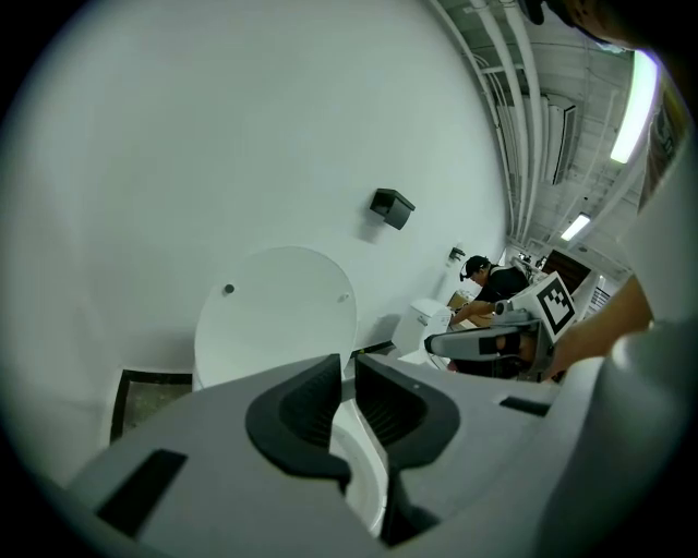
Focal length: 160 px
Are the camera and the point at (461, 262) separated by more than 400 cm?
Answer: No.
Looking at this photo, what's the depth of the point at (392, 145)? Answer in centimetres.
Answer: 60.1 cm.
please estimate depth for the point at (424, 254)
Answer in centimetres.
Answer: 115.0 cm.
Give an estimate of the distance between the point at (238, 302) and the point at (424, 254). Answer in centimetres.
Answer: 119.2 cm.
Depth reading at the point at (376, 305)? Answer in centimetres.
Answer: 108.2 cm.
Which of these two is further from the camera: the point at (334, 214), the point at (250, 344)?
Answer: The point at (334, 214).
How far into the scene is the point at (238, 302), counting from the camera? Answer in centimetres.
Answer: 25.9 cm.
